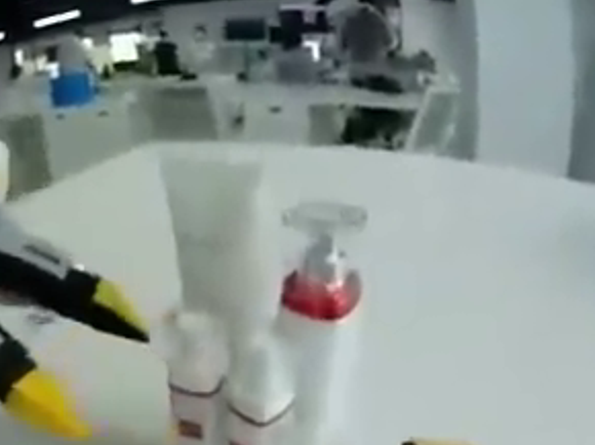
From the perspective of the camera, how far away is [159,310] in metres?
0.423

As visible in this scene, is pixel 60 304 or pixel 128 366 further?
pixel 128 366

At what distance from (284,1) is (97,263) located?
14.971 feet

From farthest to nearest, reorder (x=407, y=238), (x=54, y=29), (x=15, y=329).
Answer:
(x=54, y=29), (x=407, y=238), (x=15, y=329)

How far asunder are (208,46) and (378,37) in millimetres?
1873

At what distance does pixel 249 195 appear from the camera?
0.226 meters

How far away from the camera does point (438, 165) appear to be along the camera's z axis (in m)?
1.063

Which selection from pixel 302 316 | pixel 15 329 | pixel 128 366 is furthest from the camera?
pixel 15 329

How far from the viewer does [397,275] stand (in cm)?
51.7

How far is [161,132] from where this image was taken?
89.62 inches

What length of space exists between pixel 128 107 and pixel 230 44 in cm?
234.6

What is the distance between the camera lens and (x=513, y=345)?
15.43 inches

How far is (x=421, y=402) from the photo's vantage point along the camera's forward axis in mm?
320

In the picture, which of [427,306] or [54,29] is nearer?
[427,306]

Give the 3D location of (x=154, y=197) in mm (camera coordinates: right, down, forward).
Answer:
(-263, -48, 777)

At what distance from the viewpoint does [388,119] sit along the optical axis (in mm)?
3221

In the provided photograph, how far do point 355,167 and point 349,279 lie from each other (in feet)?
2.604

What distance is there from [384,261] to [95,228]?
43.9 cm

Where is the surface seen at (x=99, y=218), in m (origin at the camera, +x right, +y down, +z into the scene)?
(-0.326, -0.010, 0.669)

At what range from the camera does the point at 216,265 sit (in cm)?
23.9

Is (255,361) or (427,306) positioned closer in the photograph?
(255,361)

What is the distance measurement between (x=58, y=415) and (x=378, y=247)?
1.552 ft

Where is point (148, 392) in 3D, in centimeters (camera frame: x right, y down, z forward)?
(-11.3, 13.6, 31.1)
